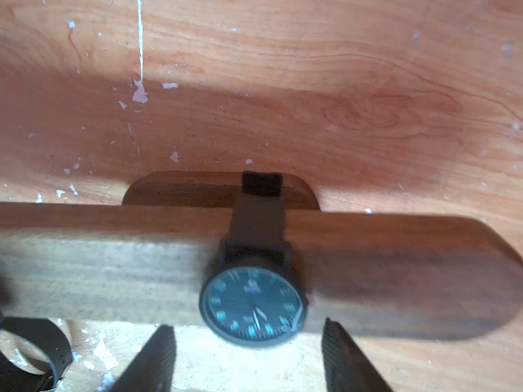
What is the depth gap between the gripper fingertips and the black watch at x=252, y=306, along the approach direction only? around 1.0 cm
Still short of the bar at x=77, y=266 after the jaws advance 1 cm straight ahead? yes
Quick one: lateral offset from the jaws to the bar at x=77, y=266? left: 7.1 cm
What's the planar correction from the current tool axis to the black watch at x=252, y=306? right: 0.0 cm, then up: 0.4 cm
